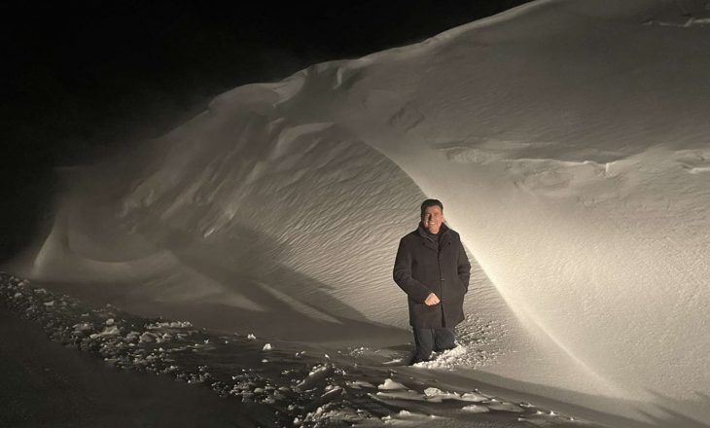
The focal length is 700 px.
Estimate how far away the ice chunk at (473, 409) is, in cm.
357.8
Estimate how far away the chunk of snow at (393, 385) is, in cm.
387.3
